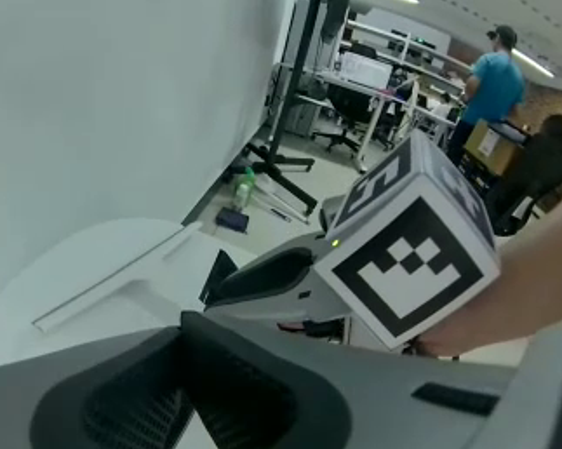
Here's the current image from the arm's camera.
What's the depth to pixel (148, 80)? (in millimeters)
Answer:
412 mm.
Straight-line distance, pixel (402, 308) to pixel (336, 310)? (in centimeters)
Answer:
3.6 cm.
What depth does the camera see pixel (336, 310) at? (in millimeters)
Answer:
156 mm.
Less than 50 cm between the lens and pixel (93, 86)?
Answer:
Yes.
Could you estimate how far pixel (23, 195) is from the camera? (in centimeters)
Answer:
22.2 cm.
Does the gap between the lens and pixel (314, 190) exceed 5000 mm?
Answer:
No.
